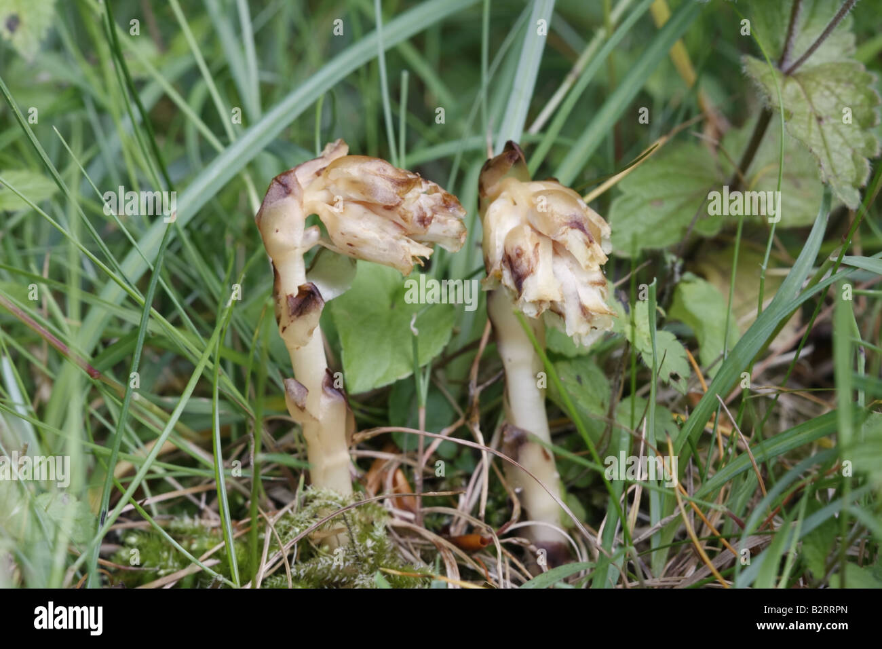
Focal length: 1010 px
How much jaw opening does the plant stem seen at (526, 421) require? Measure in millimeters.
10 mm

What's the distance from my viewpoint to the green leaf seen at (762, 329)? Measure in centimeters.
23.7 cm

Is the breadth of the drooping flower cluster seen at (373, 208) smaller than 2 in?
yes

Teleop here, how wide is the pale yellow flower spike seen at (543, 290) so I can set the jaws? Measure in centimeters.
2.9 cm

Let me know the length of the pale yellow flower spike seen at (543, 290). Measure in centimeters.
9.9 cm

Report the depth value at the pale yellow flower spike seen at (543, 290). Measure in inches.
8.9 in

